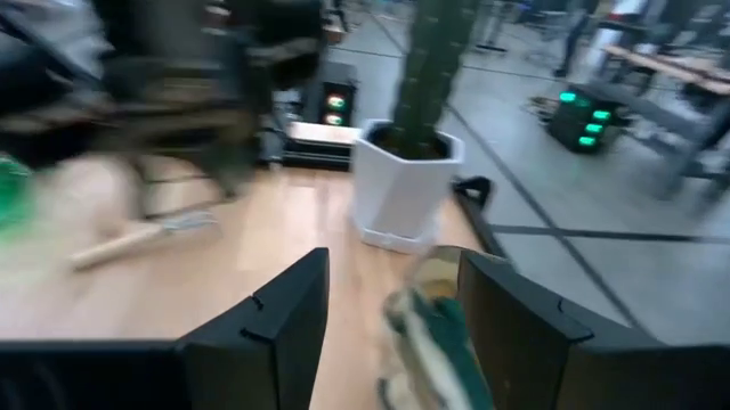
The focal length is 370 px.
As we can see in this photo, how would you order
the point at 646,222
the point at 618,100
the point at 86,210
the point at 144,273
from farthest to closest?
the point at 618,100, the point at 646,222, the point at 86,210, the point at 144,273

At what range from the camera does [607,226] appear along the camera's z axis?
7.811 ft

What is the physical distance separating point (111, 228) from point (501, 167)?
9.090 feet

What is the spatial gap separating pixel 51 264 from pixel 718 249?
128.71 inches

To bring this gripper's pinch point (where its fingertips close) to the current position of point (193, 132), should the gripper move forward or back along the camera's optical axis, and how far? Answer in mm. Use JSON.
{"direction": "forward", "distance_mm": 92}

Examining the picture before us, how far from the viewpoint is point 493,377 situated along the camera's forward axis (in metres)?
0.085

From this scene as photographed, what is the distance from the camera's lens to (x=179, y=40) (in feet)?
0.611

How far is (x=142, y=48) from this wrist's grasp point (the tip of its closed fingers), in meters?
0.170

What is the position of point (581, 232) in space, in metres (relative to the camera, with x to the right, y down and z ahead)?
(1.342, 0.176, 2.261)

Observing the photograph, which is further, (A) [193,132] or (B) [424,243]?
(B) [424,243]

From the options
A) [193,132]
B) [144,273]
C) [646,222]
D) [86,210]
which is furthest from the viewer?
[646,222]

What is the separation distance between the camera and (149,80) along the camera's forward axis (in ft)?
0.605

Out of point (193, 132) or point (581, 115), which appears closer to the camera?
point (193, 132)

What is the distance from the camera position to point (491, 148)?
10.276 feet

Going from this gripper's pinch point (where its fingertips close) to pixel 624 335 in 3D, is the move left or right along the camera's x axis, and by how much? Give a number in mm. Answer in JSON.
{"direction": "right", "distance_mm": 32}

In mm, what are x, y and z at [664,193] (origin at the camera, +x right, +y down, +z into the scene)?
(2432, -91, 2955)

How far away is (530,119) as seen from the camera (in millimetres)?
4000

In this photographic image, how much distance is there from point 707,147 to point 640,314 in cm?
185.3

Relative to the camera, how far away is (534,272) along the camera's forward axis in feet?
6.125

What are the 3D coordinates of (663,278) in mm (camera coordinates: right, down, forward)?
(1642, 406, 2003)

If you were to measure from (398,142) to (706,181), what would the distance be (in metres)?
4.086

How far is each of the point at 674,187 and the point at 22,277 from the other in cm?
400.5

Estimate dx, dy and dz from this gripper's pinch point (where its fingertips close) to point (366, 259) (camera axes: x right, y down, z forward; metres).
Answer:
(-0.006, 0.053, 0.377)

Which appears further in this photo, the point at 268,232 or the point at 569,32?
the point at 569,32

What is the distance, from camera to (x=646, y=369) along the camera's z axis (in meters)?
0.045

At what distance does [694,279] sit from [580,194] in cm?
85.3

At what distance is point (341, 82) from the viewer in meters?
2.199
